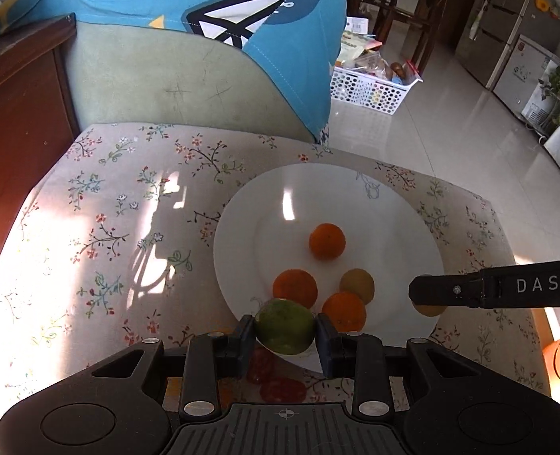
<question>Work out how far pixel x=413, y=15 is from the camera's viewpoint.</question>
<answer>around 142.9 centimeters</answer>
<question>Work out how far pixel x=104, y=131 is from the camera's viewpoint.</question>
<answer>around 30.9 centimeters</answer>
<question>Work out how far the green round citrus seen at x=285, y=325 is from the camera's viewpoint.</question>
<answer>around 13.7 centimeters</answer>
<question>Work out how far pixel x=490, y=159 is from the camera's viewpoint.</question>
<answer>around 117.2 centimeters</answer>
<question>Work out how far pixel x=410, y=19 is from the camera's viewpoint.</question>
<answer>around 145.3 centimeters</answer>
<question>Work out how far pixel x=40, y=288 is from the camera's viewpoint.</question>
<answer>around 19.3 centimeters</answer>
